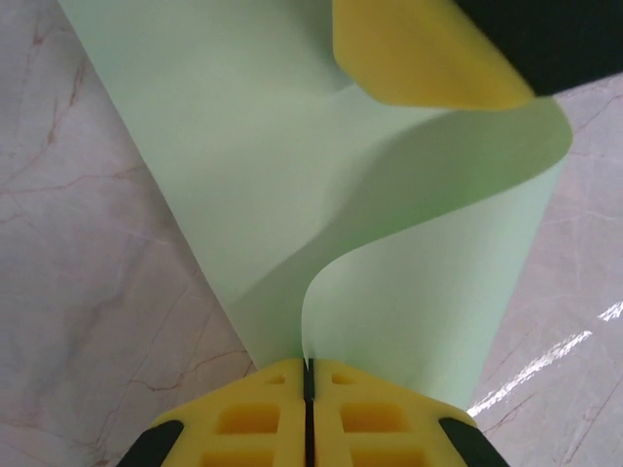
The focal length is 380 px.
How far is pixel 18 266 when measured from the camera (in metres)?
0.076

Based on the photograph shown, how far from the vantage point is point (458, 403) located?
0.364 feet

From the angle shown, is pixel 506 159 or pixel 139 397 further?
pixel 506 159

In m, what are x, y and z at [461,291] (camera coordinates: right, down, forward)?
(0.043, 0.016, 0.105)

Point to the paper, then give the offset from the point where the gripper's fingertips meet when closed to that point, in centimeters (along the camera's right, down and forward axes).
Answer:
(292, 175), offset (-0.4, -4.9, -0.4)

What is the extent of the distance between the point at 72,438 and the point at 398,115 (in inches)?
4.13

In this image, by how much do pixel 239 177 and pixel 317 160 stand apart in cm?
1.9

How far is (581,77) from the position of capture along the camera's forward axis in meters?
0.046

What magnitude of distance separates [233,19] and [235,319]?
0.217 ft

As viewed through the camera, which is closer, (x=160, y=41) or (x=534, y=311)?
(x=160, y=41)

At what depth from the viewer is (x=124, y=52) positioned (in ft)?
0.251

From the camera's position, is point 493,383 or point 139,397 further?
point 493,383

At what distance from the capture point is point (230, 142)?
0.276 feet

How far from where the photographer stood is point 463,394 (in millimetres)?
111

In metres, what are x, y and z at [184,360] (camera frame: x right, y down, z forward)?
(-0.028, 0.029, 0.087)

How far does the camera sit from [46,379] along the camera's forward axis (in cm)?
7.9

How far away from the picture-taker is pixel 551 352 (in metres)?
0.120

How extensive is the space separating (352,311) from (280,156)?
42 mm
